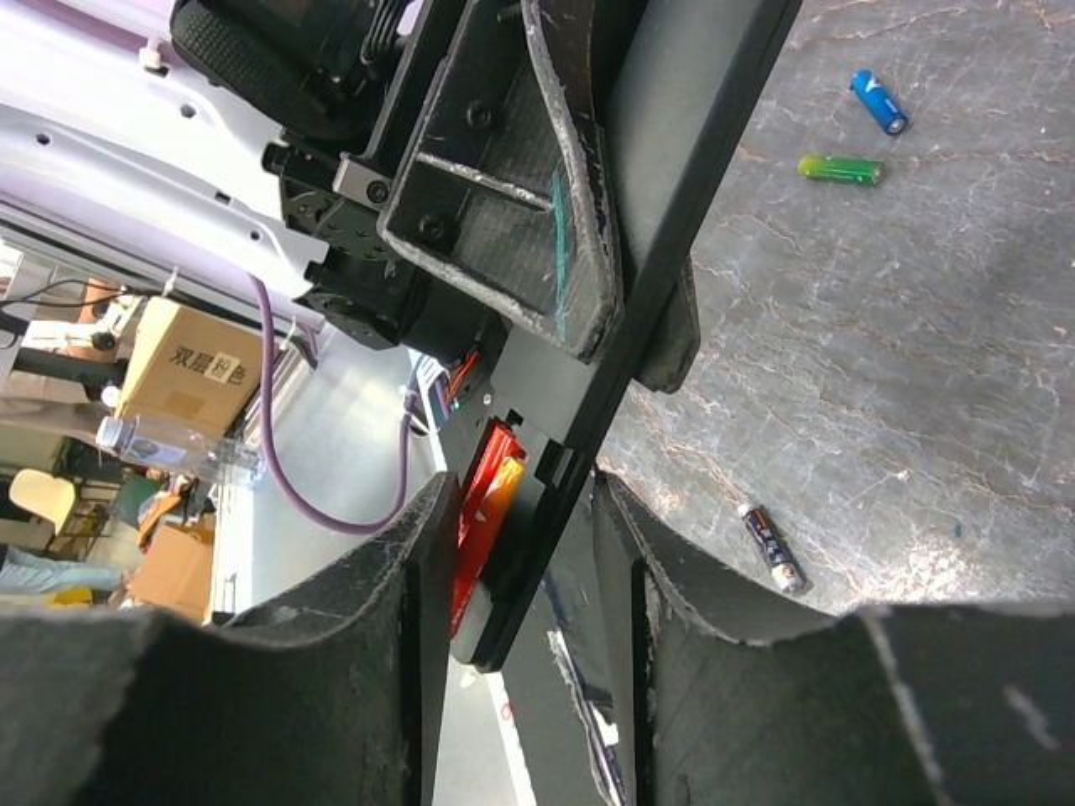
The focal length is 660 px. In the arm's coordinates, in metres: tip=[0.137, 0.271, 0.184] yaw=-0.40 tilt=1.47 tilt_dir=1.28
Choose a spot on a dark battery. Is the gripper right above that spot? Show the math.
Dark battery: at (785, 571)
Going straight down, the gripper lands at: (524, 484)
Offset right in the picture ≈ -0.023 m, after correcting for the viewing angle (in raw pixels, the point is right of the landing spot)
Offset up in the picture ≈ 0.018 m, after correcting for the viewing angle (in raw pixels, the point is below the landing spot)
Picture right, in the arm's axes = (cos(yaw), sin(yaw)) = (cos(-0.40), sin(-0.40)) = (0.921, -0.389)
Picture up, in the arm's axes = (-sin(yaw), cos(yaw)) = (0.389, 0.921)
Move = offset right * picture right + offset up * picture up = -0.023 * (0.921, -0.389) + 0.018 * (0.389, 0.921) = (-0.014, 0.026) m
Target = tip + move = (0.137, 0.271) + (-0.014, 0.026) = (0.123, 0.297) m
Length of the move = sqrt((-0.014)^2 + 0.026^2) = 0.030 m
Lined up (within 0.02 m)? 0.030 >= 0.02, so no
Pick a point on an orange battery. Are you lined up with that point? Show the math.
Orange battery: at (476, 546)
Going straight down, the gripper lands at: (524, 484)
Offset right in the picture ≈ -0.007 m
Offset up in the picture ≈ -0.015 m
Picture right, in the arm's axes = (cos(yaw), sin(yaw)) = (cos(-0.40), sin(-0.40)) = (0.921, -0.389)
Picture up, in the arm's axes = (-sin(yaw), cos(yaw)) = (0.389, 0.921)
Move = offset right * picture right + offset up * picture up = -0.007 * (0.921, -0.389) + (-0.015) * (0.389, 0.921) = (-0.012, -0.011) m
Target = tip + move = (0.137, 0.271) + (-0.012, -0.011) = (0.125, 0.260) m
Length of the move = sqrt((-0.012)^2 + (-0.011)^2) = 0.016 m
Lined up (within 0.02 m)? 0.016 < 0.02, so yes
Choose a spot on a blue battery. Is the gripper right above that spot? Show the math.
Blue battery: at (867, 88)
Going straight down, the gripper lands at: (524, 484)
Offset right in the picture ≈ 0.076 m
Offset up in the picture ≈ 0.232 m
Picture right, in the arm's axes = (cos(yaw), sin(yaw)) = (cos(-0.40), sin(-0.40)) = (0.921, -0.389)
Picture up, in the arm's axes = (-sin(yaw), cos(yaw)) = (0.389, 0.921)
Move = offset right * picture right + offset up * picture up = 0.076 * (0.921, -0.389) + 0.232 * (0.389, 0.921) = (0.160, 0.184) m
Target = tip + move = (0.137, 0.271) + (0.160, 0.184) = (0.297, 0.455) m
Length of the move = sqrt(0.160^2 + 0.184^2) = 0.244 m
Lined up (within 0.02 m)? 0.244 >= 0.02, so no
